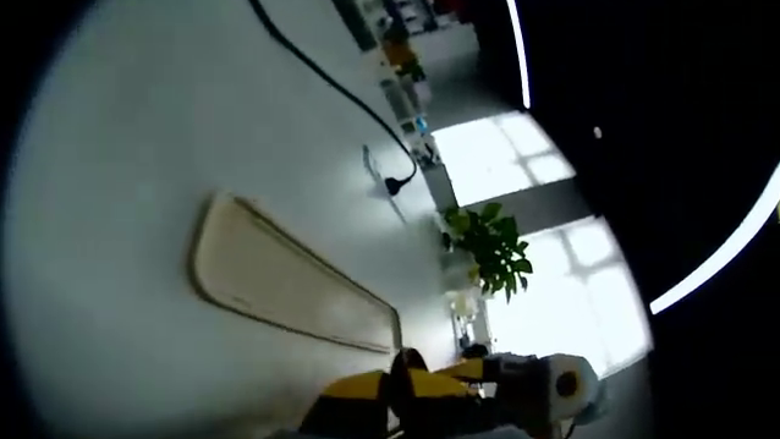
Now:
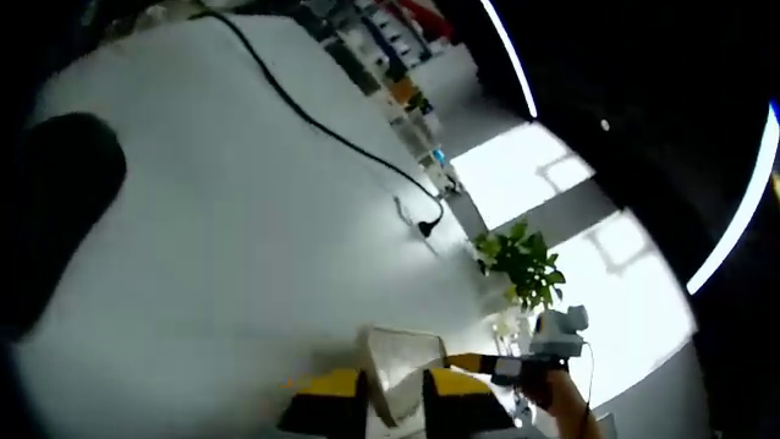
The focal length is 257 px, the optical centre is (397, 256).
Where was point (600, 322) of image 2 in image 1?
[560, 321]
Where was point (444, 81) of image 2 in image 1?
[443, 55]
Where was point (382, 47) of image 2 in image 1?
[388, 8]
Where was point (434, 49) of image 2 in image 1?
[441, 22]
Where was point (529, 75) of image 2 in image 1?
[531, 67]
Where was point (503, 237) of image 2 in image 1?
[473, 215]
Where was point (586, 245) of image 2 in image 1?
[555, 240]
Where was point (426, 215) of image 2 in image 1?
[396, 171]
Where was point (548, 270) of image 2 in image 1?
[515, 257]
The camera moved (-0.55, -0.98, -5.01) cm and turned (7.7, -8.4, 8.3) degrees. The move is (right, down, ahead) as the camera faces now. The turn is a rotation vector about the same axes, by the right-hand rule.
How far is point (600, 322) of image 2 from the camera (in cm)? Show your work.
Same point in image 1: (560, 321)
Lens distortion: too large to triangulate
Estimated depth ≈ 186.8 cm
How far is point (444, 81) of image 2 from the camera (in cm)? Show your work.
Same point in image 1: (443, 55)
Lens distortion: too large to triangulate
Estimated depth ≈ 396.2 cm
